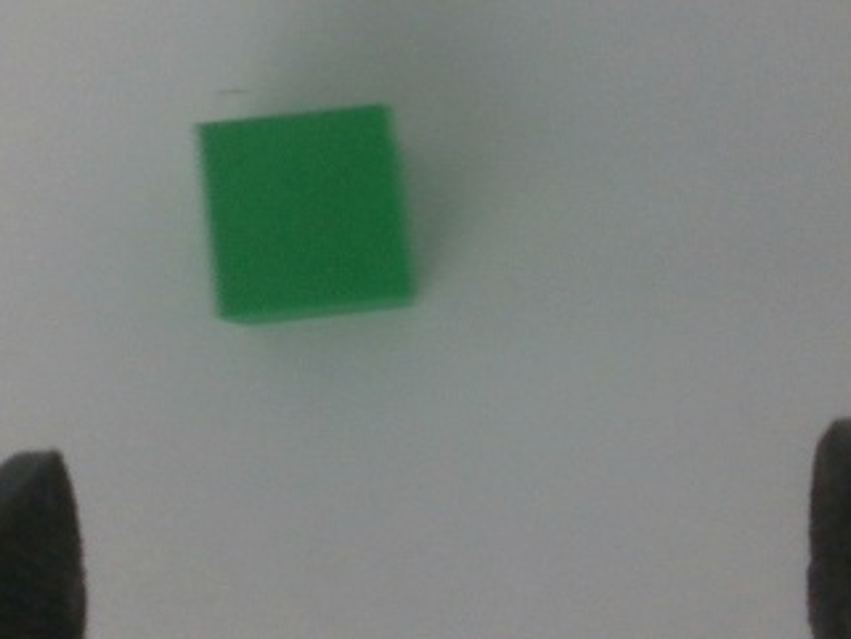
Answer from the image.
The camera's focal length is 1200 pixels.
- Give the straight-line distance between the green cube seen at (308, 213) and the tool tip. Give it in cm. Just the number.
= 18
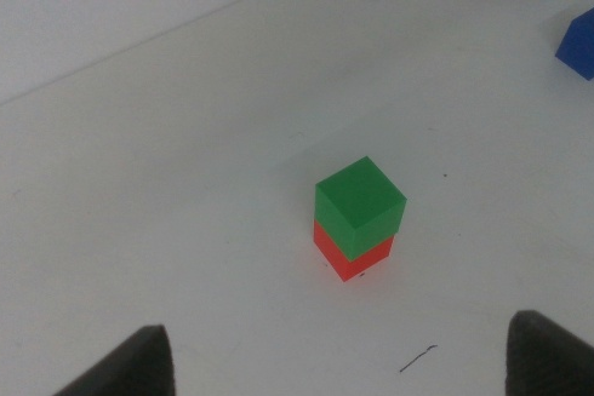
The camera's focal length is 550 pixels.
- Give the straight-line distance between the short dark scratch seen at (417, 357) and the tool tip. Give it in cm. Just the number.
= 34
